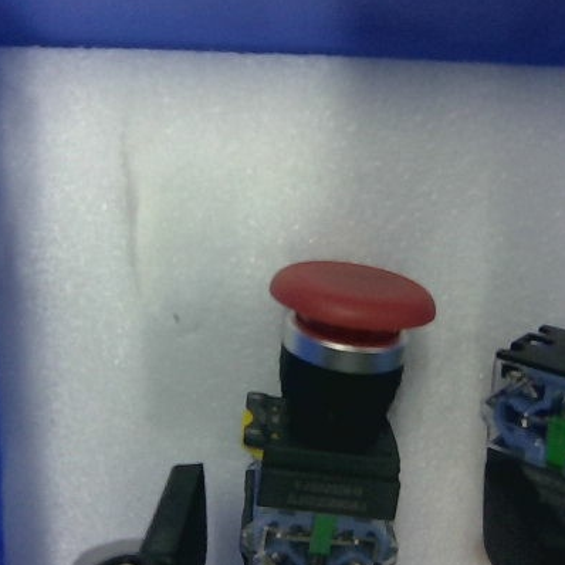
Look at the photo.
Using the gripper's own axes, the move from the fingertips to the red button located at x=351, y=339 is 1 mm right, 40 mm up and 7 mm back.
